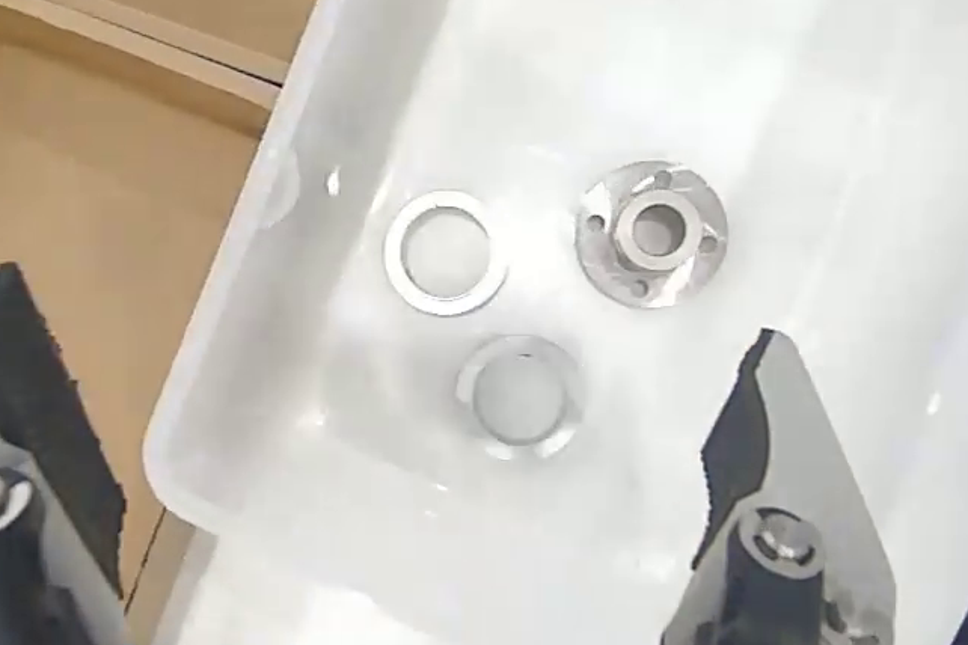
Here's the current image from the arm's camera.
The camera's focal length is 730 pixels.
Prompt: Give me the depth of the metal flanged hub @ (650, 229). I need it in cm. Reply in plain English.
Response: The metal flanged hub @ (650, 229) is at a depth of 26.7 cm.

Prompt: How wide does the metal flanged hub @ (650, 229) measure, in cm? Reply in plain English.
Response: Edge to edge, the metal flanged hub @ (650, 229) spans 5.5 cm.

